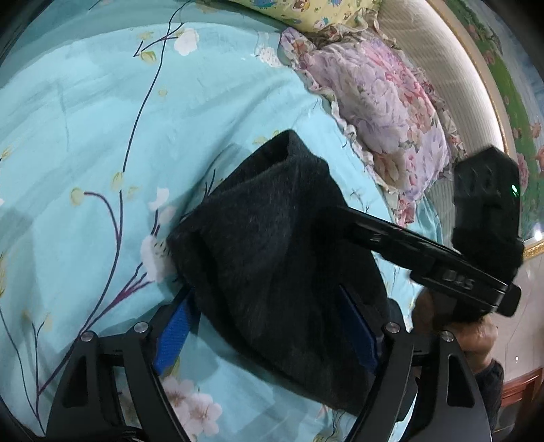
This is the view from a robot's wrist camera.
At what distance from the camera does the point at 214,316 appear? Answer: 3.7 inches
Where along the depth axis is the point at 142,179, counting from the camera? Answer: 3.6 inches
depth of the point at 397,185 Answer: 13.9 inches
